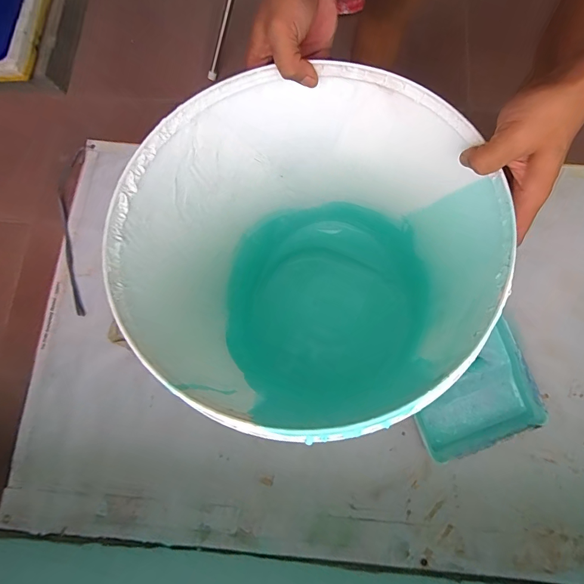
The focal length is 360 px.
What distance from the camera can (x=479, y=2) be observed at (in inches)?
28.44

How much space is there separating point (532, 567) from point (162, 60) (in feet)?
5.022

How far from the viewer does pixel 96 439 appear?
890mm

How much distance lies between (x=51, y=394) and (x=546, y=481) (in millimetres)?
1095

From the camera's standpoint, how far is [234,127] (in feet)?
1.156

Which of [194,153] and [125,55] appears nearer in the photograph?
[194,153]

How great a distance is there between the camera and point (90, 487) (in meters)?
0.887

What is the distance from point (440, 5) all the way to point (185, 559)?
4.543 ft

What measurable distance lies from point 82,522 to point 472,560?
81.9 centimetres

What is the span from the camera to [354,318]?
1.798ft

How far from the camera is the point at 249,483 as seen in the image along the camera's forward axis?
863 millimetres

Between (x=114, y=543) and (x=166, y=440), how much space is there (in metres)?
0.219

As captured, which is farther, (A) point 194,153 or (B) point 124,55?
(B) point 124,55

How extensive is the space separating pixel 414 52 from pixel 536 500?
1.079 metres

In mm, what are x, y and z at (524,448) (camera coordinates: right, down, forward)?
(516, 338, 762)

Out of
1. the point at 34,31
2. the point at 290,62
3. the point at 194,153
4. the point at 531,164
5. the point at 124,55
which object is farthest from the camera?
the point at 124,55

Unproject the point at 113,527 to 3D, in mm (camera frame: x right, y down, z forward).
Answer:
(-356, 482, 880)

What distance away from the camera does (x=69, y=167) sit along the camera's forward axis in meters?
1.008

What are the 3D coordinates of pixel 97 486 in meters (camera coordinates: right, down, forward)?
(-0.395, 0.402, 0.887)

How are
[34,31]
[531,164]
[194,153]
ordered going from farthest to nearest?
1. [34,31]
2. [194,153]
3. [531,164]

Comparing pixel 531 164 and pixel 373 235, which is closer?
pixel 531 164

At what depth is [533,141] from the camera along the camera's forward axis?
0.739ft

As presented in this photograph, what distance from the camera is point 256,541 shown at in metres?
0.842
